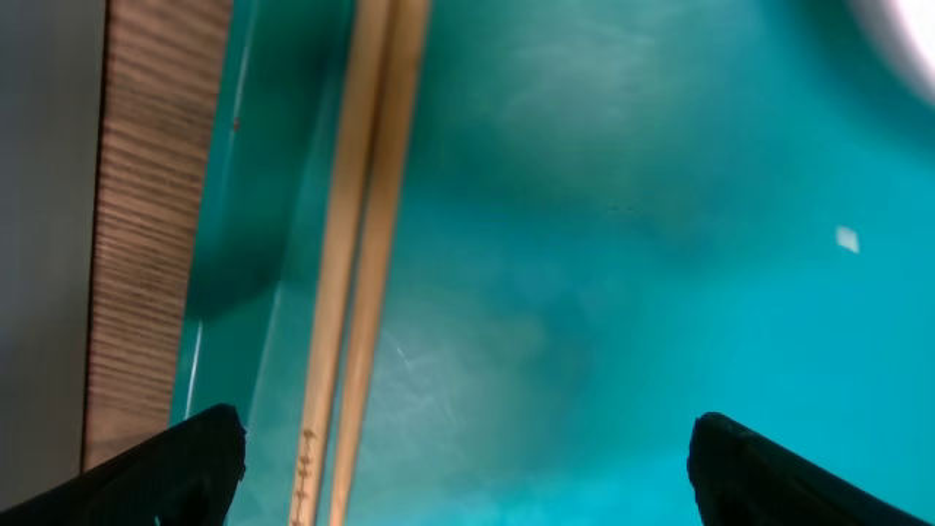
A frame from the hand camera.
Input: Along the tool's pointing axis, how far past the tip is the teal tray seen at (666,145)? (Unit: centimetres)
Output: Around 5.0 cm forward.
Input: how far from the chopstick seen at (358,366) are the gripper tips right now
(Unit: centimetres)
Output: The chopstick seen at (358,366) is 5.0 cm away.
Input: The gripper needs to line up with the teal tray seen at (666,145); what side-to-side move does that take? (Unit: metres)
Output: Looks like 0.051 m right.
